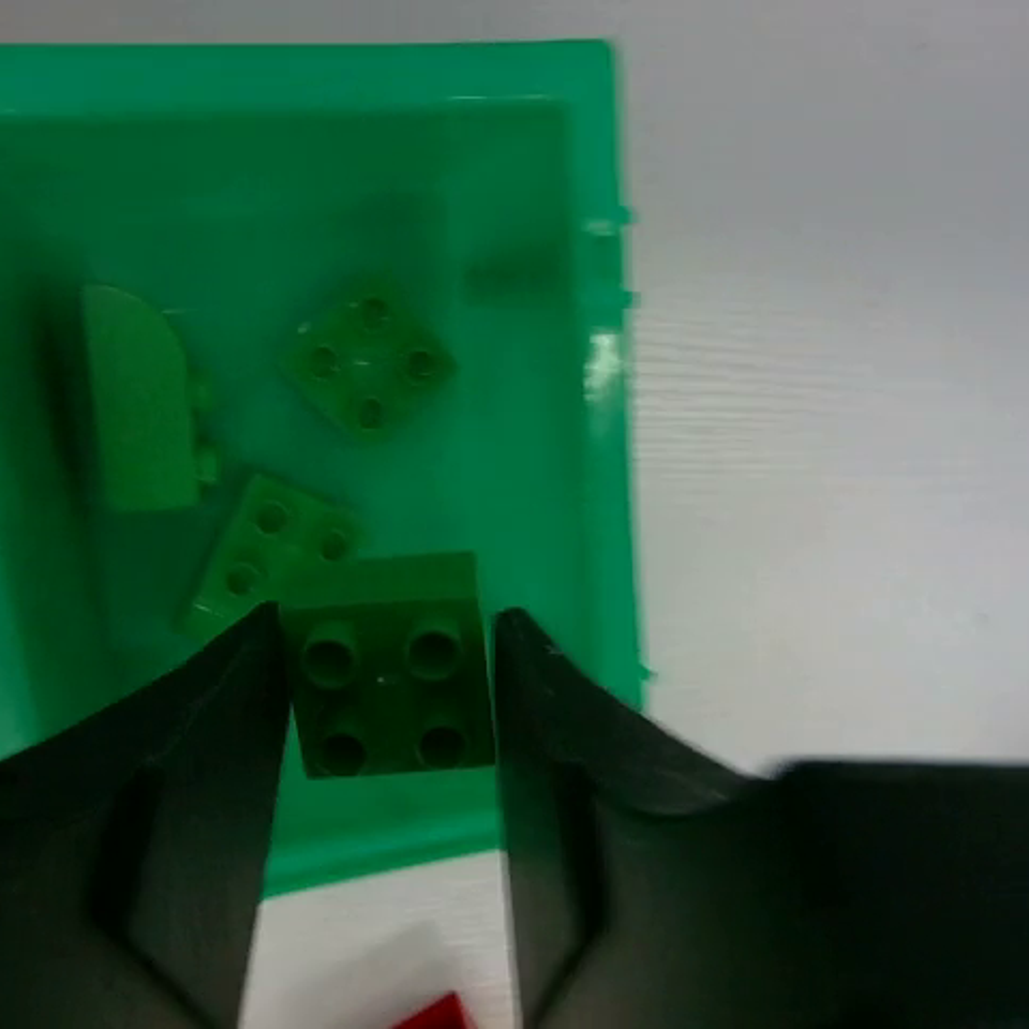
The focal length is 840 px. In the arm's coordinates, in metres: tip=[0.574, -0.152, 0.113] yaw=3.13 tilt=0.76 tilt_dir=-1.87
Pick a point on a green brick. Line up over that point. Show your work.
Green brick: at (380, 633)
Going straight down, the gripper lands at: (386, 623)
Offset right in the picture ≈ -0.005 m
Offset up in the picture ≈ 0.003 m
Picture right, in the arm's axes = (cos(yaw), sin(yaw)) = (cos(3.13), sin(3.13)) = (-1.000, 0.012)
Picture up, in the arm's axes = (-sin(yaw), cos(yaw)) = (-0.012, -1.000)
Move = offset right × picture right + offset up × picture up = -0.005 × (-1.000, 0.012) + 0.003 × (-0.012, -1.000) = (0.005, -0.003) m
New position = tip + move = (0.574, -0.152) + (0.005, -0.003) = (0.579, -0.155) m
Distance to move = √(0.005² + (-0.003)²) = 0.006 m
Lined up before the move (within 0.02 m)? 0.006 < 0.02, so yes
